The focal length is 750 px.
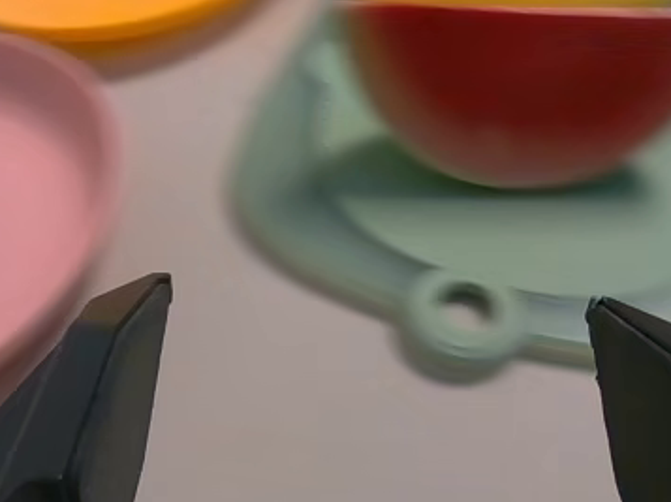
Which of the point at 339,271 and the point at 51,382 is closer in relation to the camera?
the point at 51,382

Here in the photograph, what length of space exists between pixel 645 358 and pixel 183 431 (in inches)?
5.67

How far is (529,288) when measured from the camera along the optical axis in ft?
0.767

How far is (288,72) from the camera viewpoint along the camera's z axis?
1.035ft

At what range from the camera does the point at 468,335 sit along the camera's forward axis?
219mm

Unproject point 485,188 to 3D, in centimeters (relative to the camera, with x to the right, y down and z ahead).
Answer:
(5.3, -2.2, 26.3)

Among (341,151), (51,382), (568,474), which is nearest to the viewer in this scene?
(51,382)

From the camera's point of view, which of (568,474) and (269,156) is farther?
(269,156)

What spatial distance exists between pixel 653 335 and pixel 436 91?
0.145m

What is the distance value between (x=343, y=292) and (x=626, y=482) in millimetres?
138

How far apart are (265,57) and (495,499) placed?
0.695ft

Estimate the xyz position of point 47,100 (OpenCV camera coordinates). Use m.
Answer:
(-0.114, -0.059, 0.291)

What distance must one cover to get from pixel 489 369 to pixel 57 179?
6.75 inches

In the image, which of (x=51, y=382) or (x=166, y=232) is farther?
(x=166, y=232)

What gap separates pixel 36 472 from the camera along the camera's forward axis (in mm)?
78

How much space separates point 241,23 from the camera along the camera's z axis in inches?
13.52

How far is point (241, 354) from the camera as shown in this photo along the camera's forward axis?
0.746ft

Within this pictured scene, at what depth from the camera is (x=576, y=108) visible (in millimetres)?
237

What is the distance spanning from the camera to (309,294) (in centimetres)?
24.0

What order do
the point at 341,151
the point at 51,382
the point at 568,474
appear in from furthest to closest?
the point at 341,151
the point at 568,474
the point at 51,382

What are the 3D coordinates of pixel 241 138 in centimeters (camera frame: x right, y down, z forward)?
(-3.7, -4.4, 29.1)

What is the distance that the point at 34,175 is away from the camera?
279mm

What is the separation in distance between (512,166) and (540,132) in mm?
15
